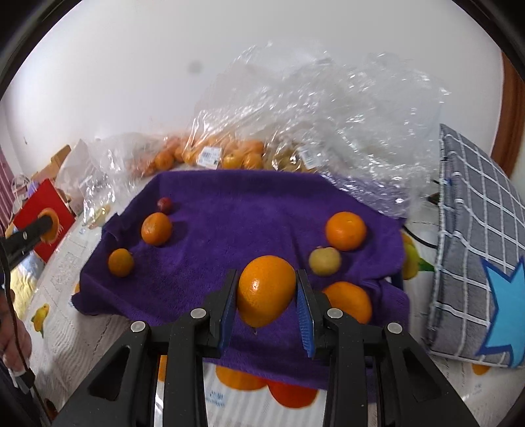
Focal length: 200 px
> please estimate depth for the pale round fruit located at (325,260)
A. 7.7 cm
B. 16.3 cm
B. 16.3 cm
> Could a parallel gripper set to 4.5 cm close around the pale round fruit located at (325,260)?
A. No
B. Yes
B. Yes
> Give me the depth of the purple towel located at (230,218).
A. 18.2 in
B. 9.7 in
B. 9.7 in
